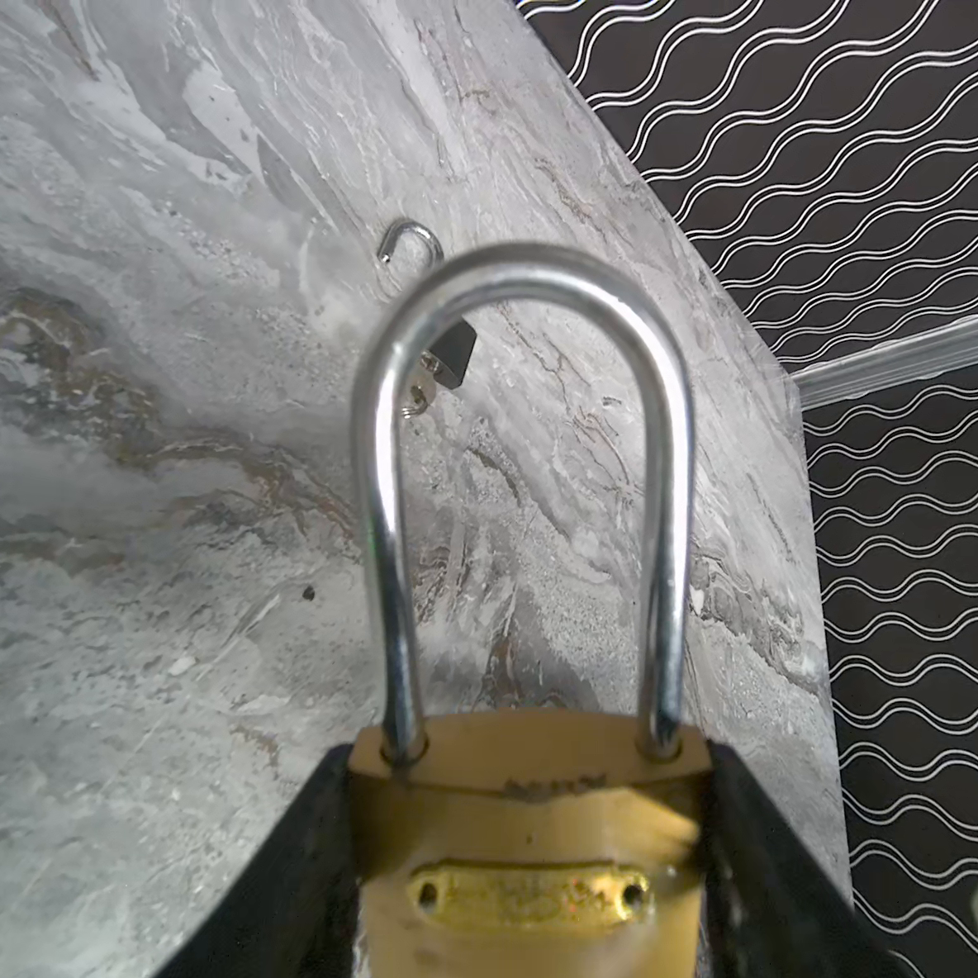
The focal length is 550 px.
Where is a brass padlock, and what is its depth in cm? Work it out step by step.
Location: (527, 817)
Edge pixels: (373, 617), (683, 617)
Apparent span = 683 - 373 = 310 px
Real span ≈ 4.5 cm
Depth = focal length · real span / apparent span = 550 · 4.5 / 310 = 8.0 cm
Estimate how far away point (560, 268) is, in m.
0.069
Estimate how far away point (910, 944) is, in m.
0.507
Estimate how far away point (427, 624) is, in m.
0.215
